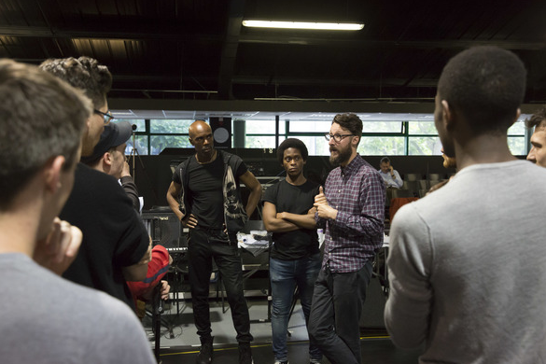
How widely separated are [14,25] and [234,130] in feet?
20.6

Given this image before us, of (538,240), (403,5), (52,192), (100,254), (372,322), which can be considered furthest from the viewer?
(403,5)

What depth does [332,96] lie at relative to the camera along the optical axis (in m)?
12.2

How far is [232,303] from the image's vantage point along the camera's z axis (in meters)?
3.50

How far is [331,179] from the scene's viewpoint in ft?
9.96

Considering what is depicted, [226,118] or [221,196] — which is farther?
[226,118]

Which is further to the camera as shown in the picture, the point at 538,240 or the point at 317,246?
the point at 317,246

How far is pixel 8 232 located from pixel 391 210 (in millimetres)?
6316

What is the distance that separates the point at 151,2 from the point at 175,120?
16.4 feet

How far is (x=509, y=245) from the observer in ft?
3.11

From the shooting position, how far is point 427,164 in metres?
11.5

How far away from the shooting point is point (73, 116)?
2.09 feet

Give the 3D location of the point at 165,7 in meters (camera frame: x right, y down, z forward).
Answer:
(-2.11, -3.42, 8.64)

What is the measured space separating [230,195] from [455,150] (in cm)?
264

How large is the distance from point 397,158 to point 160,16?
6627 mm

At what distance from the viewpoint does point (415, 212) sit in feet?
3.17

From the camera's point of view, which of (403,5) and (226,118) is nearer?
(403,5)

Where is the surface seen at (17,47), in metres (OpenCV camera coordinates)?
(-5.64, -2.97, 9.68)

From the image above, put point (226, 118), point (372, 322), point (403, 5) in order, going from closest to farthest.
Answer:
point (372, 322) → point (403, 5) → point (226, 118)

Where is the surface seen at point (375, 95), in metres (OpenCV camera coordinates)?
(2.87, -2.41, 12.31)

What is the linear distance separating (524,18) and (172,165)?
8.18 m

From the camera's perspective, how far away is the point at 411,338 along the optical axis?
1102mm

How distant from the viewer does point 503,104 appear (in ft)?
3.17
